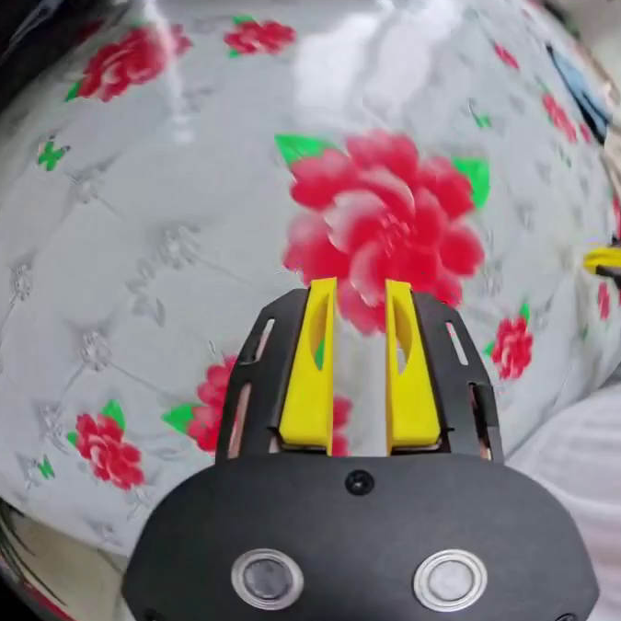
Q: How far away from the viewer does the surface at column 181, row 215 sit (cm)?
A: about 27.7 cm
Q: How far away from the viewer does the surface at column 389, row 194 sit (cm)?
A: about 30.5 cm
Q: How far away from the viewer does the surface at column 245, row 62 sit (cm)?
A: about 27.2 cm
Q: How far away from the viewer does the surface at column 234, row 150 sit (cm)?
A: about 28.1 cm
Q: How far away from the viewer does the surface at column 231, row 317 sit (cm)?
A: about 28.7 cm
Q: How far away from the viewer does the surface at column 427, row 144 sit (cm)?
A: about 30.9 cm
